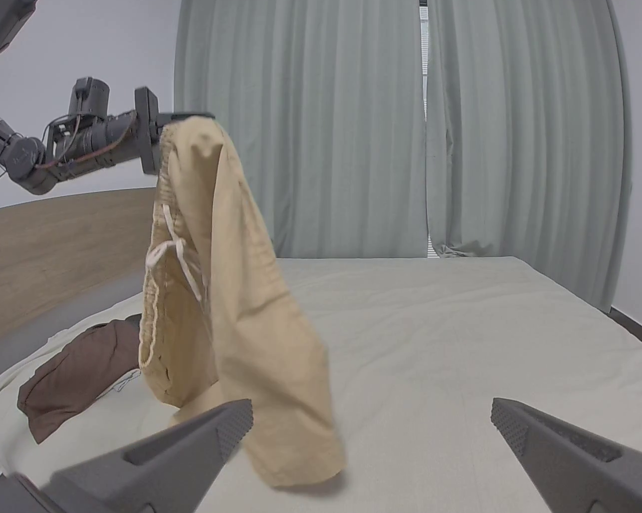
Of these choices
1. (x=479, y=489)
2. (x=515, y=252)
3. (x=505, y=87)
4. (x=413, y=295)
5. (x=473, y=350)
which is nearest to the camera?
(x=479, y=489)

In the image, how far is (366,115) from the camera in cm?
127.0

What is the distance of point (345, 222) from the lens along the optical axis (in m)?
1.463

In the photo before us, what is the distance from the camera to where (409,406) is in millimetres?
397

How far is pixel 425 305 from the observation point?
2.565 ft

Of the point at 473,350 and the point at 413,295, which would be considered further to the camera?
the point at 413,295

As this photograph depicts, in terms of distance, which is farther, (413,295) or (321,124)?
(321,124)

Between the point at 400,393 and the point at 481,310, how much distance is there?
0.460m

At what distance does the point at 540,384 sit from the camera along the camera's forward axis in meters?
0.359

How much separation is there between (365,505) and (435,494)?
94 mm

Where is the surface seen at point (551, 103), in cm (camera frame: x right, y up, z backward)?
(121.9, 89.2, -95.4)

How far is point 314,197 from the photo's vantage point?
57.96 inches

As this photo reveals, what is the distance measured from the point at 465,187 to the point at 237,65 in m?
1.497

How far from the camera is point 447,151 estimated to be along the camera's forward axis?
47.76 inches

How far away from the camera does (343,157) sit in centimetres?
135.7

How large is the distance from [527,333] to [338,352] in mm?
515

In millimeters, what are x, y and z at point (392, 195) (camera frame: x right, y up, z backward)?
(382, 335, -1353)

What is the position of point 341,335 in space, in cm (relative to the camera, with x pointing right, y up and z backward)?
(5.2, -21.0, -66.9)

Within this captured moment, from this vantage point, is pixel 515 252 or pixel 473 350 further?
pixel 515 252

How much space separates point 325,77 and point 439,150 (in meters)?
0.734

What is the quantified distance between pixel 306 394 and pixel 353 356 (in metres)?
0.346

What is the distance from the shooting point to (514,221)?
121.8cm

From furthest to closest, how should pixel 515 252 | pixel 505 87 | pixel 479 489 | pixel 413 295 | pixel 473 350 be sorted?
pixel 515 252
pixel 505 87
pixel 413 295
pixel 473 350
pixel 479 489
